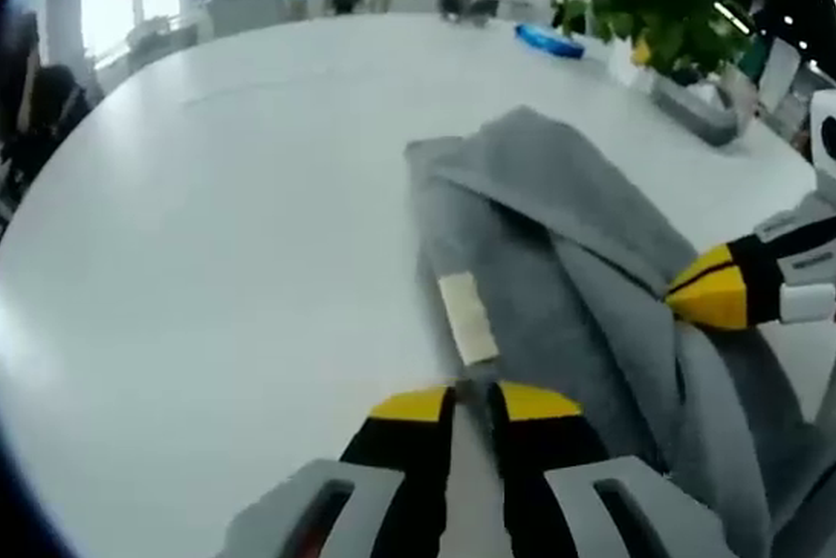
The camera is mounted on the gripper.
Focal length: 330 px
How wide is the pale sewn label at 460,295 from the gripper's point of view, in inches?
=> 0.6 in
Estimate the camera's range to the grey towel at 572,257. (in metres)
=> 0.159 m
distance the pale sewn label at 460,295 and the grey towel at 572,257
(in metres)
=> 0.060 m
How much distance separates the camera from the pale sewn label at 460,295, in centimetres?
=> 14.8 cm
